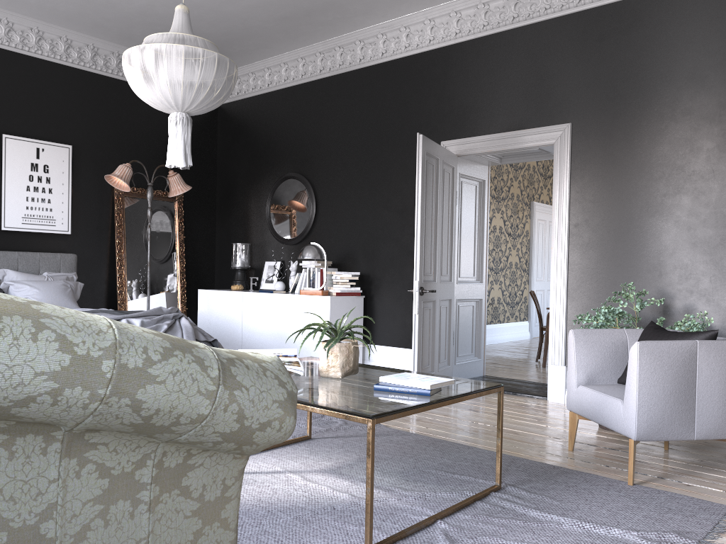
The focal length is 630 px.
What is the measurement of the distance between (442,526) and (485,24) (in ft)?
16.5

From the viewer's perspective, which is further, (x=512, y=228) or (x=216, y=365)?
(x=512, y=228)

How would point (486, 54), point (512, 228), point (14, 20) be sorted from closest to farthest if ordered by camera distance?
point (486, 54), point (14, 20), point (512, 228)

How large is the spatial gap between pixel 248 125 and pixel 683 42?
5.48m

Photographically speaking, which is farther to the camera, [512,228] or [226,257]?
[512,228]

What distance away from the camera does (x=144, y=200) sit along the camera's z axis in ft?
26.9

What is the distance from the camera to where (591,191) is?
5549mm

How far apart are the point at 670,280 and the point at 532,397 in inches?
64.7

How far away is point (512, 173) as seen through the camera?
36.1 feet

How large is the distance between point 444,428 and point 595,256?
84.4 inches

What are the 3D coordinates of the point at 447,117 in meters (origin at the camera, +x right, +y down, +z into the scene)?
(0.88, -1.74, 6.52)

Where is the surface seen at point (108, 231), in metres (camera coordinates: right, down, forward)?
(-3.19, -0.66, 7.88)

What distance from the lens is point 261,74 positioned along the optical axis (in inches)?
330

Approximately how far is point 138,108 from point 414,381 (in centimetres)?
661

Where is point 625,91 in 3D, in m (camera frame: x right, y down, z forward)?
(2.24, -1.64, 5.36)

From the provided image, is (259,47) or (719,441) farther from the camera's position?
(259,47)

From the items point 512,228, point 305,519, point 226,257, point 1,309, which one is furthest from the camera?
point 512,228

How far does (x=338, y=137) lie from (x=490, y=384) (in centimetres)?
492

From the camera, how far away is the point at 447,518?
291 cm

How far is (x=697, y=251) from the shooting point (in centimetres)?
500

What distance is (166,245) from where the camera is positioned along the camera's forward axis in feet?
27.6

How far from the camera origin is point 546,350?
787 cm

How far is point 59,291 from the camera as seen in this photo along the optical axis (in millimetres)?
6717
